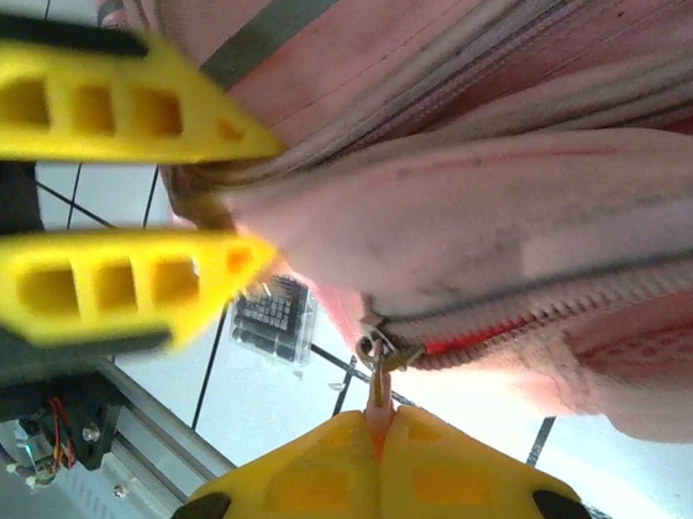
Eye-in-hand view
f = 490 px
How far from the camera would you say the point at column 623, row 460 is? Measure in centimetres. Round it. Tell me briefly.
Roughly 19 cm.
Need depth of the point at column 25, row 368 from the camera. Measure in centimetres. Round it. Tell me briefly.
Maybe 10 cm.
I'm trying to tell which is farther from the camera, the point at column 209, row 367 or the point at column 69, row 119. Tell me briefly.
The point at column 209, row 367 is further away.
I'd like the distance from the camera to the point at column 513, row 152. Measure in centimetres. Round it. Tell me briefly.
Looks like 11 cm.
